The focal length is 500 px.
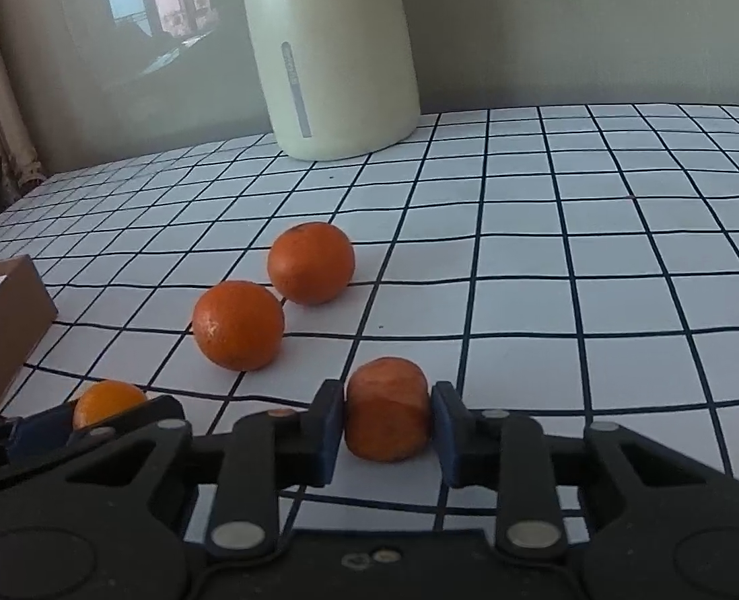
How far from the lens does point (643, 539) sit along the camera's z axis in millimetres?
52

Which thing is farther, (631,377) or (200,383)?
(200,383)

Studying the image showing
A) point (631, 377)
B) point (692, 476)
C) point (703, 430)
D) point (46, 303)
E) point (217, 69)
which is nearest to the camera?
point (692, 476)

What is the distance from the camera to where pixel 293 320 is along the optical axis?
23.9cm

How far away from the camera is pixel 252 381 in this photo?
21.0 centimetres

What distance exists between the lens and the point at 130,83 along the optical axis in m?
0.554

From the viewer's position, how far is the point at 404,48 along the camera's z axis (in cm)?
37.7

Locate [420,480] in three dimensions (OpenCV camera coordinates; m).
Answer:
(0.016, 0.059, 0.156)

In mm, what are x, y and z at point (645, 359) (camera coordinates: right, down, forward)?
(106, 24, 173)

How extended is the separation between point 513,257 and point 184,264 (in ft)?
0.669

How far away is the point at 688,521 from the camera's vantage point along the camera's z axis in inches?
2.10

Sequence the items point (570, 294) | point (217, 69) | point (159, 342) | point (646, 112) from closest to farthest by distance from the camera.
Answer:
1. point (570, 294)
2. point (159, 342)
3. point (646, 112)
4. point (217, 69)

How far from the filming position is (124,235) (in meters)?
0.374

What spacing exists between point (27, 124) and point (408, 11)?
2.032 ft

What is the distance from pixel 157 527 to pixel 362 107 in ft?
1.211

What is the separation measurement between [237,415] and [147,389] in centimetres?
5.7

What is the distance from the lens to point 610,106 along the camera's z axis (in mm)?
406

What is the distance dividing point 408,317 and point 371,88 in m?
0.228

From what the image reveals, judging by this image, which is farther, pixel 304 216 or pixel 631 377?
pixel 304 216

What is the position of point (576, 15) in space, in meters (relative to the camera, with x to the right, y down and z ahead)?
(0.197, -0.270, 0.395)

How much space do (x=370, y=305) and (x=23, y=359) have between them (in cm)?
21.4

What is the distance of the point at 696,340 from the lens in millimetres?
173

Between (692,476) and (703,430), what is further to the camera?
(703,430)
